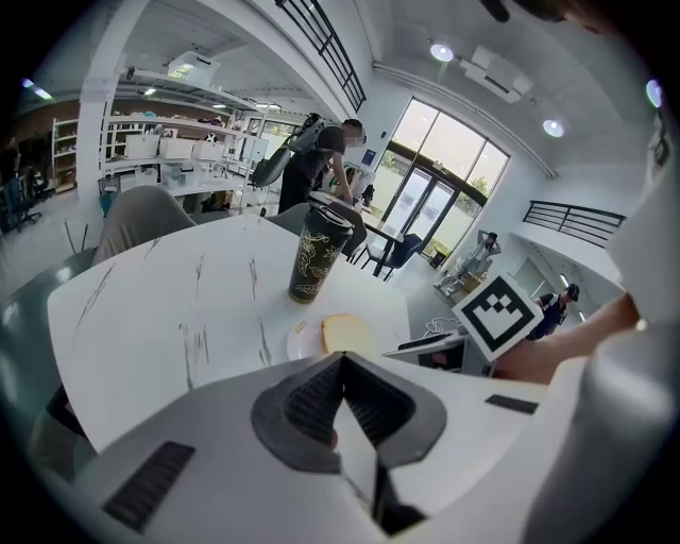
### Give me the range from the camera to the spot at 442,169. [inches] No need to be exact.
About 145 in.

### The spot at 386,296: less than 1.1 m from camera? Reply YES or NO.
YES.

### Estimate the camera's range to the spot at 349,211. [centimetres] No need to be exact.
About 126 cm.

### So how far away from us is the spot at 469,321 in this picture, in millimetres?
About 126 mm.

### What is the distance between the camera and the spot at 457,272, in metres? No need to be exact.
About 2.74 m.

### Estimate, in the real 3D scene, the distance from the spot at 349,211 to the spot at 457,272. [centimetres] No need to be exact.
About 273 cm.

